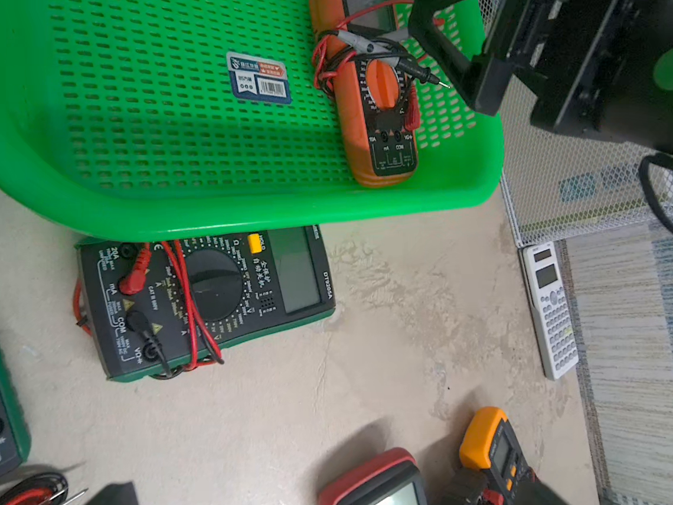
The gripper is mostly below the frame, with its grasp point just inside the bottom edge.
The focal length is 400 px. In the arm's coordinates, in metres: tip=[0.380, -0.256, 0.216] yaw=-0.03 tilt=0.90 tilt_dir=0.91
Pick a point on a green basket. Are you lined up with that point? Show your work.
Green basket: at (80, 33)
Going straight down, the gripper lands at: (143, 420)
Gap right in the picture: about -0.060 m
Gap up in the picture: about 0.222 m
Picture right, in the arm's axes = (cos(yaw), sin(yaw)) = (cos(-0.03), sin(-0.03)) = (1.000, -0.030)
Picture up, in the arm's axes = (-sin(yaw), cos(yaw)) = (0.030, 1.000)
Move = gap right * picture right + gap up * picture up = -0.060 * (1.000, -0.030) + 0.222 * (0.030, 1.000) = (-0.053, 0.224) m
Goal = tip + move = (0.380, -0.256) + (-0.053, 0.224) = (0.327, -0.032) m
Distance to move = sqrt((-0.053)^2 + 0.224^2) = 0.230 m
Lined up (within 0.02 m)? 0.230 >= 0.02, so no
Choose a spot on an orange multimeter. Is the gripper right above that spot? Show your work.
Orange multimeter: at (371, 87)
Going straight down, the gripper lands at: (143, 420)
Gap right in the picture: about 0.147 m
Gap up in the picture: about 0.249 m
Picture right, in the arm's axes = (cos(yaw), sin(yaw)) = (cos(-0.03), sin(-0.03)) = (1.000, -0.030)
Picture up, in the arm's axes = (-sin(yaw), cos(yaw)) = (0.030, 1.000)
Move = gap right * picture right + gap up * picture up = 0.147 * (1.000, -0.030) + 0.249 * (0.030, 1.000) = (0.154, 0.245) m
Goal = tip + move = (0.380, -0.256) + (0.154, 0.245) = (0.534, -0.011) m
Distance to move = sqrt(0.154^2 + 0.245^2) = 0.289 m
Lined up (within 0.02 m)? 0.289 >= 0.02, so no
